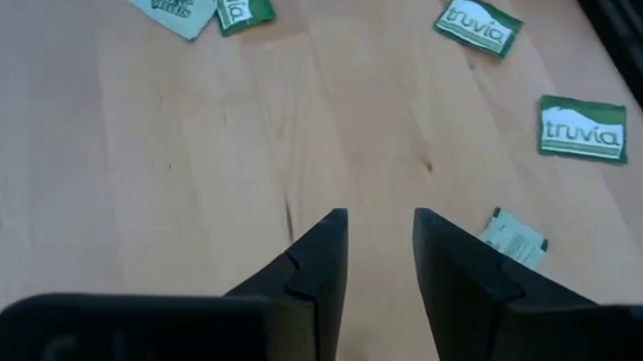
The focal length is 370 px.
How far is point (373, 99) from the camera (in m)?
0.234
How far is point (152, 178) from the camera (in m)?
0.219
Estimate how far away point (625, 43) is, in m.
0.243
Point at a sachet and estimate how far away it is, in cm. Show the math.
Location: (514, 235)
Edges: (488, 222), (543, 255)
Size in pixels = √((543 - 488)² + (255 - 222)²) = 64 px
Physical size ≈ 3.5 cm
Depth = focal length × physical size / size in pixels = 370 × 3.5 / 64 = 20.2 cm
